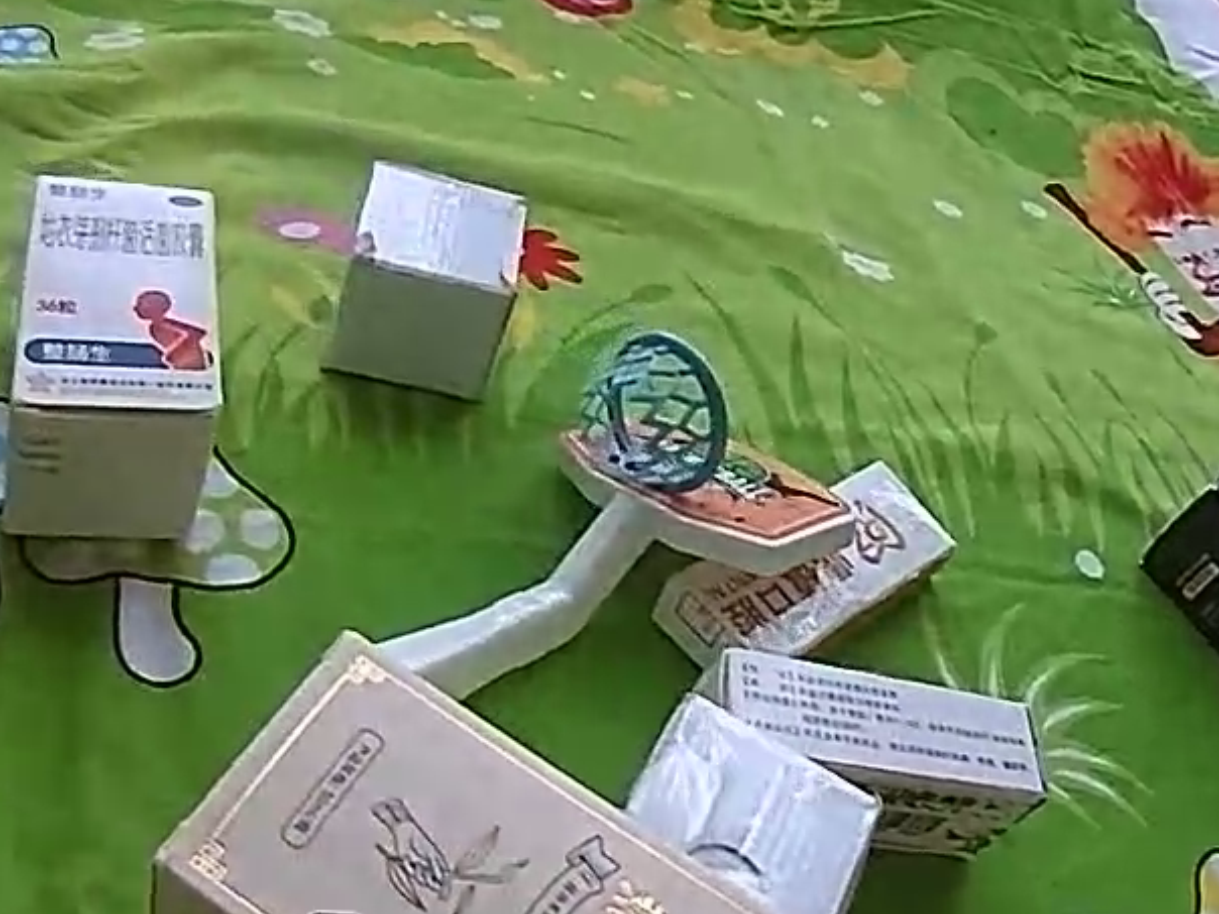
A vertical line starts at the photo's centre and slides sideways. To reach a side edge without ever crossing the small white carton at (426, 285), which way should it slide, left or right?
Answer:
right
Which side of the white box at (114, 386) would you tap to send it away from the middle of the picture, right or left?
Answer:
right
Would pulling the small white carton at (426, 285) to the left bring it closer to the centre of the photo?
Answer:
no
